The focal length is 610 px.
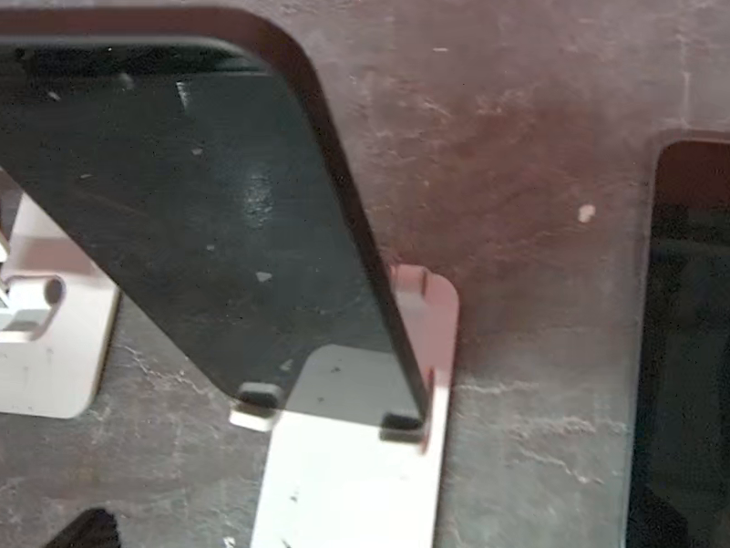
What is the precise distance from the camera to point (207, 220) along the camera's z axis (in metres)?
0.12

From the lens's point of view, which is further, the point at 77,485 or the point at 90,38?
the point at 77,485

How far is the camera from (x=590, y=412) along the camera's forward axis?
8.74 inches

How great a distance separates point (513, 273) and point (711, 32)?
12.7 centimetres

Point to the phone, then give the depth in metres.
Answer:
[187, 205], 0.118 metres

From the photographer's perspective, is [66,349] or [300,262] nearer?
[300,262]

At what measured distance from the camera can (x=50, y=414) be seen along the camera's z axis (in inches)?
11.12

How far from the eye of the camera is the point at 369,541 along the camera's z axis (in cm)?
22.8

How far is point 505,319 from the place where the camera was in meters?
0.24

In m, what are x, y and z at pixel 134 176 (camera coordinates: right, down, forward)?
(-0.042, -0.017, 0.115)

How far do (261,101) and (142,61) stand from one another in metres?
0.02

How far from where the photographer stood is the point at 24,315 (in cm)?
25.2

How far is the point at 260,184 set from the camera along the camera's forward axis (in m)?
0.11

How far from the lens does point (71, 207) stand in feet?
0.43

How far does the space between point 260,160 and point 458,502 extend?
6.57 inches

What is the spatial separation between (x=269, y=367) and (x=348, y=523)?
78 mm

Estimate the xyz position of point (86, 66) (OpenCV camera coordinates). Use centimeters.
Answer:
(-4.1, -2.9, 9.2)

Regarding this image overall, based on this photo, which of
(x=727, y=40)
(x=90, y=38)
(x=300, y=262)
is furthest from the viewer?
(x=727, y=40)
